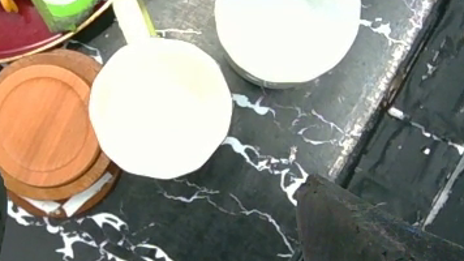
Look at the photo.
Input: If each object's y is its pixel distance from the top edge of the image, which is nearer zero, the white mug at (286, 11) or the pale yellow mug at (159, 107)?
a) the white mug b) the pale yellow mug
Output: a
Input: If the white mug at (286, 11) were knocked directly away from the pale yellow mug at (159, 107), would it slide toward the left or right edge of the picture?
a) left b) right
Output: b
Input: If I put my fingers on the right side of the pale yellow mug at (159, 107), from the camera's view, are they between the pale yellow mug at (159, 107) and the white mug at (286, 11)?
a) yes b) no
Output: a
